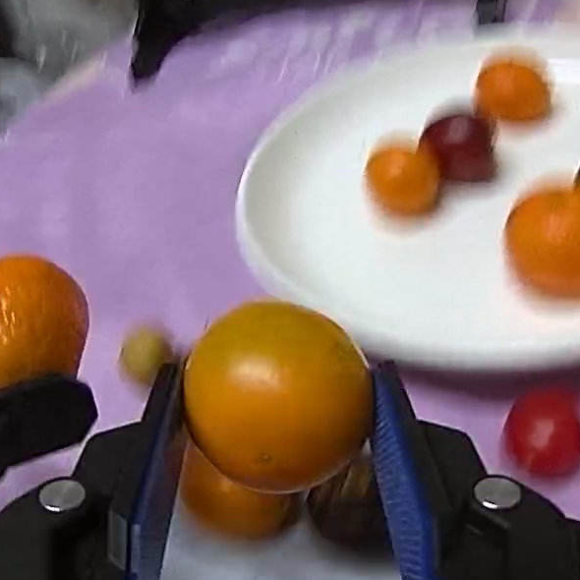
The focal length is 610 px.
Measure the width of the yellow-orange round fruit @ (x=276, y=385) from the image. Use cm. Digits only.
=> 3.8
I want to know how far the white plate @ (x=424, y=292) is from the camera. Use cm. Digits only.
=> 24.9
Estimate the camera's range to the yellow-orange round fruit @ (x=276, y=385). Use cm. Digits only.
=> 10.6
